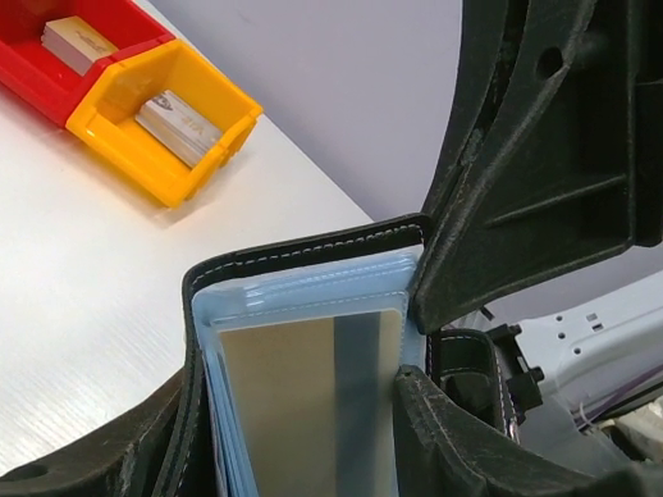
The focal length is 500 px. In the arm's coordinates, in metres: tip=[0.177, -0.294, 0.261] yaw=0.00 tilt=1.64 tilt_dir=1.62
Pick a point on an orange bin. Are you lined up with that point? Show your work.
Orange bin: pixel (104, 122)
Spot straight below the gripper: (314, 376)
Offset right in the image ~ -0.125 m
Offset up in the image ~ 0.354 m
Image right, in the arm's axes = (cos(yaw), sin(yaw)) = (cos(0.00), sin(0.00)) = (1.000, 0.000)
Image up, in the arm's axes = (-sin(yaw), cos(yaw)) = (0.000, 1.000)
Move = offset right * image right + offset up * image up = -0.125 * (1.000, 0.000) + 0.354 * (0.000, 1.000) = (-0.125, 0.354) m
Goal = tip + move = (0.177, -0.294) + (-0.125, 0.354) = (0.052, 0.060) m
Distance to move = sqrt((-0.125)**2 + 0.354**2) = 0.375 m
Lined up (within 0.02 m)? 0.375 >= 0.02, so no
